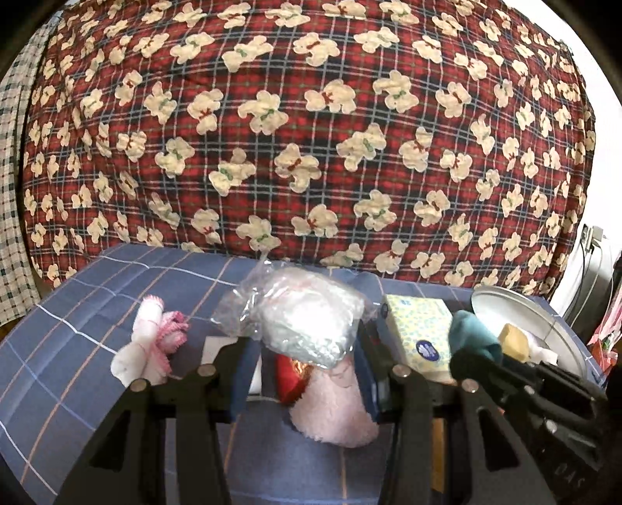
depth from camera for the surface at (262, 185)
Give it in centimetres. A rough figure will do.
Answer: The camera is 35 centimetres from the surface at (262, 185).
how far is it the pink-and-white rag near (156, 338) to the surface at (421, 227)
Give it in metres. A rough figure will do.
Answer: approx 0.43 metres
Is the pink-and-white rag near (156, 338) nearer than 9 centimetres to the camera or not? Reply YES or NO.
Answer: NO
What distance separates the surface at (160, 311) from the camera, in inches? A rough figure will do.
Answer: It's about 8 inches away.
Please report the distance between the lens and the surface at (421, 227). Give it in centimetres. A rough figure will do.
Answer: 39 centimetres from the camera.
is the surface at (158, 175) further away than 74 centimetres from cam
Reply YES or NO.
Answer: NO
